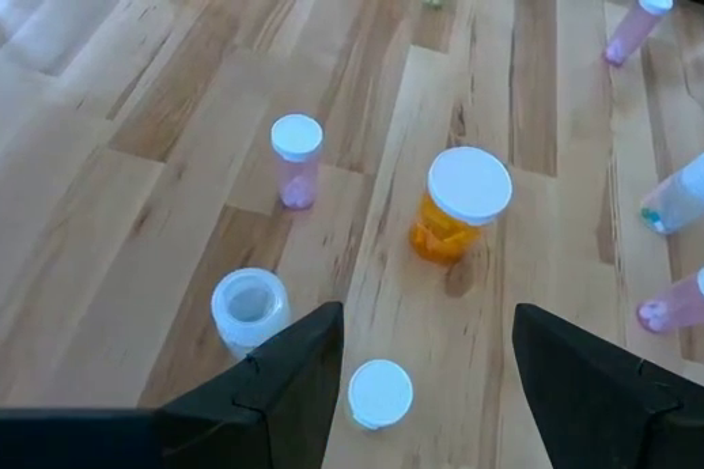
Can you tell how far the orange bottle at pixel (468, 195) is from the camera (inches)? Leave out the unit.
8.9
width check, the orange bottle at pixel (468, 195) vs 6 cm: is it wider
No.
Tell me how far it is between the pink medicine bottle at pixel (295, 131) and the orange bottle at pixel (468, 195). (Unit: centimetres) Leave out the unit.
9.6
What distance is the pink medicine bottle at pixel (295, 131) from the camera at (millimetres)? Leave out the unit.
231
